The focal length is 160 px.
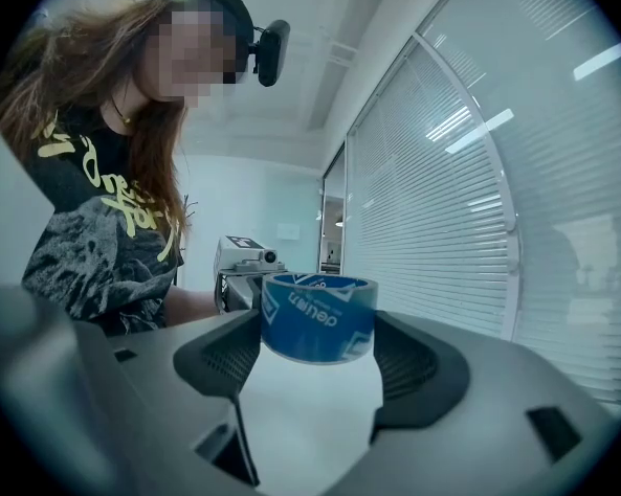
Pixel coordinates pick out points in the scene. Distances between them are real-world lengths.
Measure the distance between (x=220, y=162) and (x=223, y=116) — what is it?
3.094 ft

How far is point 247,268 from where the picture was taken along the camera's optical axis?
21.2 centimetres

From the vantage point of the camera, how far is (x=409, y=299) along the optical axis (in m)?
0.568

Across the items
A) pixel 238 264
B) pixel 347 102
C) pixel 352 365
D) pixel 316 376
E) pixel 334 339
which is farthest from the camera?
pixel 347 102

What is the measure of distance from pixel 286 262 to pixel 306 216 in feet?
2.235

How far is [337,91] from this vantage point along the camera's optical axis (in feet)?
5.496

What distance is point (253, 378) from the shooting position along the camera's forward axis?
0.942 feet

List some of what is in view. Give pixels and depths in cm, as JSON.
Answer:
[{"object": "roll", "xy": [316, 317], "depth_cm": 8.1}]

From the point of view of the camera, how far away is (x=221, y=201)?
1979 mm

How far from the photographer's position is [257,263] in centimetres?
22.3

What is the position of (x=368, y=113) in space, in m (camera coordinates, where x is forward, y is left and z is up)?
(0.996, -0.470, 1.111)

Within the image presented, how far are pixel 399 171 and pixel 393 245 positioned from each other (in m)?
0.382

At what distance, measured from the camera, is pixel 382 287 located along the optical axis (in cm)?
75.4

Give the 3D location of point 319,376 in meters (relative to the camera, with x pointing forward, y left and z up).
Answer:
(0.318, -0.019, -0.303)

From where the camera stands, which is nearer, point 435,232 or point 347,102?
point 435,232

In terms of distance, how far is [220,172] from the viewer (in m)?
2.005

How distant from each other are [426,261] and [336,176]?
6.142 ft

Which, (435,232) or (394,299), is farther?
(394,299)
